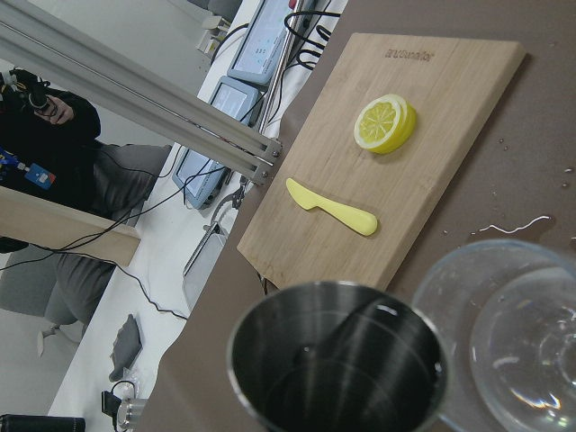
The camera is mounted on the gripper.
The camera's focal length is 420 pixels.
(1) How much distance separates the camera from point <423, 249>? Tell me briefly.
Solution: I'd estimate 15.1 inches.
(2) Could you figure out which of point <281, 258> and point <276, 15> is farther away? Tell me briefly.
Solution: Point <276, 15> is the farther one.
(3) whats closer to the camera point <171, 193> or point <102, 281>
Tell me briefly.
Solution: Point <171, 193> is closer to the camera.
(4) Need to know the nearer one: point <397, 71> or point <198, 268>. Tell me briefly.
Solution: It looks like point <397, 71> is nearer.
